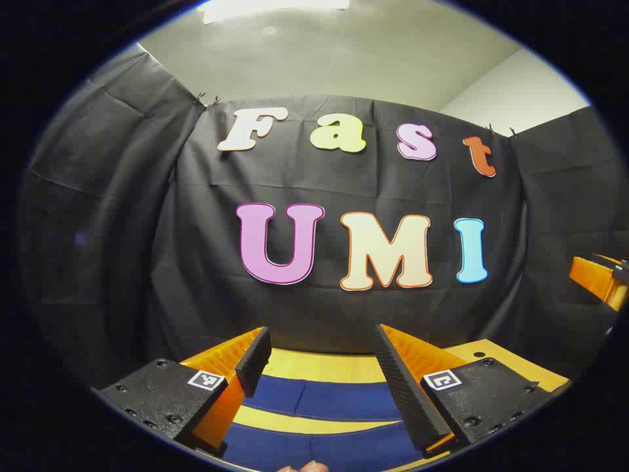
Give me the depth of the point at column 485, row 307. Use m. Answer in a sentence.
Along the camera's viewing axis, the point at column 485, row 307 is 0.633 m out.
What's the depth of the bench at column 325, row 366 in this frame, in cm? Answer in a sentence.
The distance from the camera to the bench at column 325, row 366 is 61.4 cm.
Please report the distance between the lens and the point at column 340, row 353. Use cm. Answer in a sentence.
The point at column 340, row 353 lies at roughly 67.6 cm from the camera.
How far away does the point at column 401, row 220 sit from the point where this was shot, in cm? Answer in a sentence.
In this image, the depth of the point at column 401, row 220 is roughly 68.9 cm.
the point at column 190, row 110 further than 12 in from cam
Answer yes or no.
Yes
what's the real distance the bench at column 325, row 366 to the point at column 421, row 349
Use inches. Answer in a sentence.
The distance from the bench at column 325, row 366 to the point at column 421, row 349 is 27.4 in.
